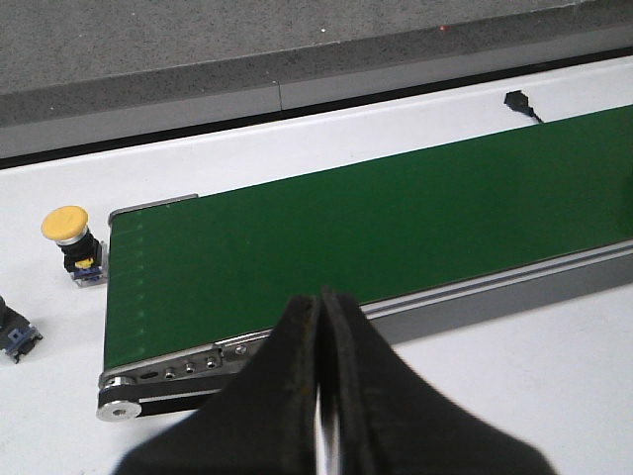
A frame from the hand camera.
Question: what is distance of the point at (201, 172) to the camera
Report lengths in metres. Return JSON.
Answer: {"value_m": 0.565}

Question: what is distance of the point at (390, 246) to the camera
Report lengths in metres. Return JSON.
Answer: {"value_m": 0.389}

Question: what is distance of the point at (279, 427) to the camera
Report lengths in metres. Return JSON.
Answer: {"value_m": 0.061}

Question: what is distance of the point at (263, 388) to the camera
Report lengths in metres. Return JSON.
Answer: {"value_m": 0.072}

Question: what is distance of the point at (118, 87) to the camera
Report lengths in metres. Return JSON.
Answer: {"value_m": 0.544}

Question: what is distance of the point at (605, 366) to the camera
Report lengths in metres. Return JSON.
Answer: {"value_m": 0.388}

